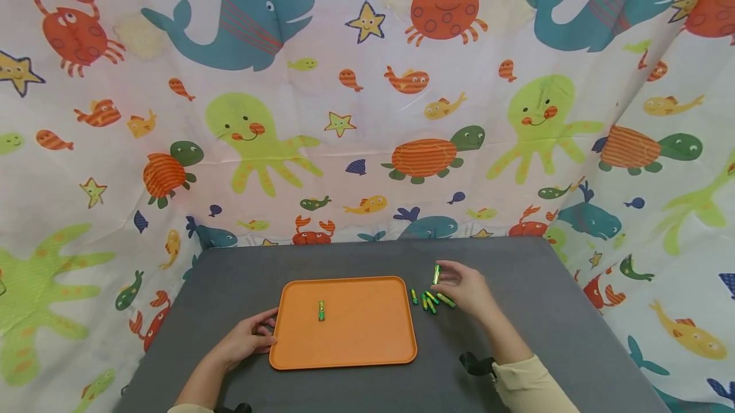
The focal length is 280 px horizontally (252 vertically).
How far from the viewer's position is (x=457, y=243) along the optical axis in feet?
2.677

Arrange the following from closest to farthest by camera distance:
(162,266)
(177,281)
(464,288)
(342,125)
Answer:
(464,288), (342,125), (162,266), (177,281)

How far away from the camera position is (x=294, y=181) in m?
0.691

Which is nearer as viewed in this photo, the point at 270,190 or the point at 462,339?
the point at 462,339

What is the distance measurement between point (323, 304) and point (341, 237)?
22.6 centimetres

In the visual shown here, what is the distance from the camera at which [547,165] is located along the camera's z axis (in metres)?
0.670

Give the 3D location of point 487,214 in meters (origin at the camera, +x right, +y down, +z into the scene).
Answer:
(0.336, 0.026, 0.771)

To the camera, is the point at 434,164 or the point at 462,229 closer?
the point at 434,164

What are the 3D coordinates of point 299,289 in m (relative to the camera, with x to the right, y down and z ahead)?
(-0.168, 0.232, 0.700)

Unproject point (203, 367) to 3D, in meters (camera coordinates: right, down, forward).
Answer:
(-0.279, 0.307, 0.479)

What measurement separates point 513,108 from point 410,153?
9.00 inches

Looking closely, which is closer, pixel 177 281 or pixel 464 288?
pixel 464 288

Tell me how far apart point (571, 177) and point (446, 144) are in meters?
0.349

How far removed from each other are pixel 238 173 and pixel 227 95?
0.644 ft

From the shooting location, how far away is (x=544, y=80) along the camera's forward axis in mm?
537

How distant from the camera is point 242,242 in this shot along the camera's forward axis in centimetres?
83.7

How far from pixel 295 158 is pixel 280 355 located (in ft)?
1.546

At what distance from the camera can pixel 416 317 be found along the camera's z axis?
2.077 ft

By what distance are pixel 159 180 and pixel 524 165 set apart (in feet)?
2.839

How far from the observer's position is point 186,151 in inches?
24.48

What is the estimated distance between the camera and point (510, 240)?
32.29 inches

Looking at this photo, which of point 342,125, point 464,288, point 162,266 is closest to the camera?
point 464,288

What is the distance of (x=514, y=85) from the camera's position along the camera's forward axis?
0.538m
